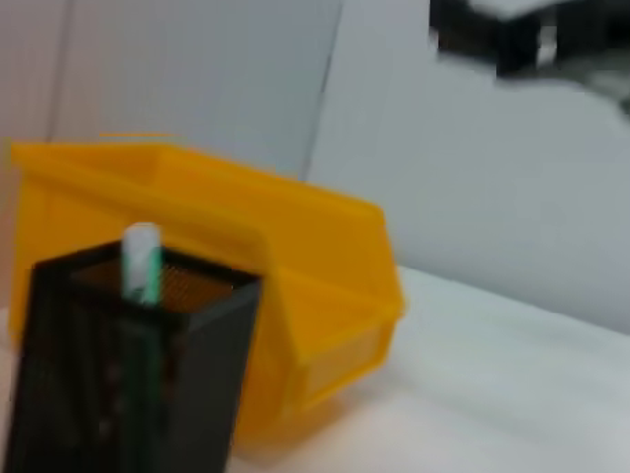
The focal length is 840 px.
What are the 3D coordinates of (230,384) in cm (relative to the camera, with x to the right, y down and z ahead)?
(-3.6, 6.4, 36.9)

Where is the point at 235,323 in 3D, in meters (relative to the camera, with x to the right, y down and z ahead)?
(-0.033, 0.036, 0.356)

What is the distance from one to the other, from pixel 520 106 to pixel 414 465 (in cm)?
47.7

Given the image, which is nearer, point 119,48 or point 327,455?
point 327,455

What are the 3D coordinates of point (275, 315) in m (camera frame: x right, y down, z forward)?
(-0.020, 0.039, 0.420)

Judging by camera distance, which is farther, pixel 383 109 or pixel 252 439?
pixel 383 109

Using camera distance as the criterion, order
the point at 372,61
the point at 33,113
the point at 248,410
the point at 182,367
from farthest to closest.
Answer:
the point at 372,61
the point at 33,113
the point at 248,410
the point at 182,367

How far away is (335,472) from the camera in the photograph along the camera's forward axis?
17.65 inches

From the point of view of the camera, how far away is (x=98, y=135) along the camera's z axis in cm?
61.6

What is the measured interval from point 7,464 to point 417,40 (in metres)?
0.639

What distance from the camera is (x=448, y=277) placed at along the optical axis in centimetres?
89.3

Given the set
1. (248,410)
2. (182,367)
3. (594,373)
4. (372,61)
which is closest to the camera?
(182,367)

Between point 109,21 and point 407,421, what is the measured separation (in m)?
0.339

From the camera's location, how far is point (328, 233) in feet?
1.799

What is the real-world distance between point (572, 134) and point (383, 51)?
0.215 m

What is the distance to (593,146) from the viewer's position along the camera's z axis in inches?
32.32

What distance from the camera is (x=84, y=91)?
1.938ft

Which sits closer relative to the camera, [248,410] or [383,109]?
[248,410]

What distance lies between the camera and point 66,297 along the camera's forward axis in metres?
0.332

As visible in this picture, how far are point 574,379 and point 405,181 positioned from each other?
317 mm

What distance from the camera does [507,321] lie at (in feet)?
2.499

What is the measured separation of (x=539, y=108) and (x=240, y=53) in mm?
307

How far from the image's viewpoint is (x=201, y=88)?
2.339 feet
